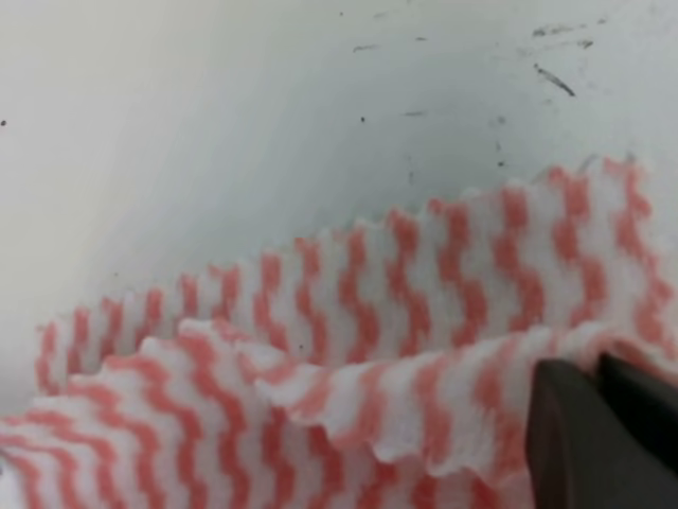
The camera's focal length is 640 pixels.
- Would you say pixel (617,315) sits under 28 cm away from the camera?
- Yep.
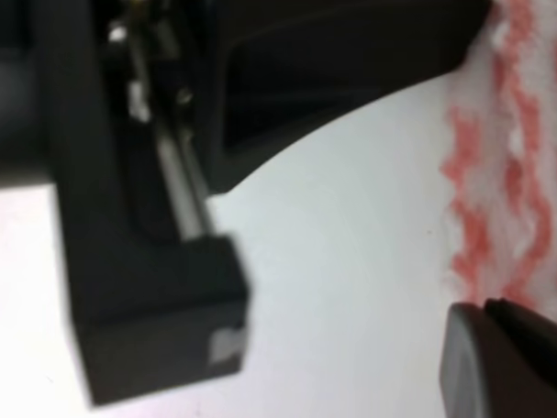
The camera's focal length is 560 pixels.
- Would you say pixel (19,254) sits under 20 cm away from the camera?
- Nope.
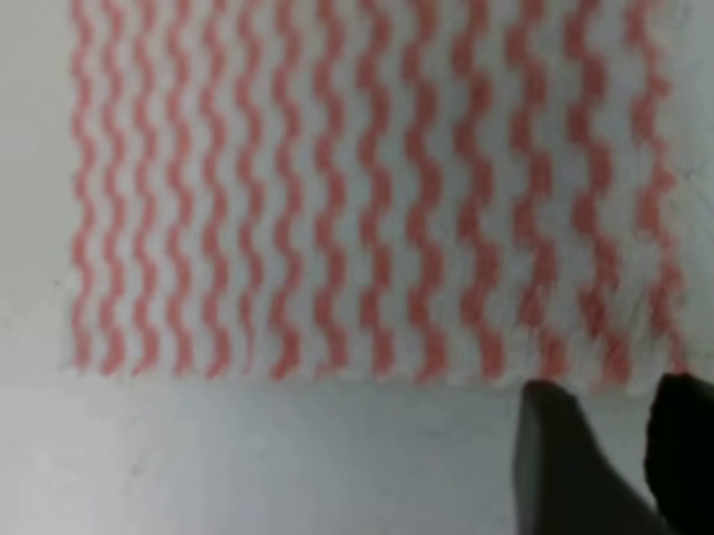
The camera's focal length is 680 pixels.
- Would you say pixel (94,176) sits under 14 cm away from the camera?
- Nope.
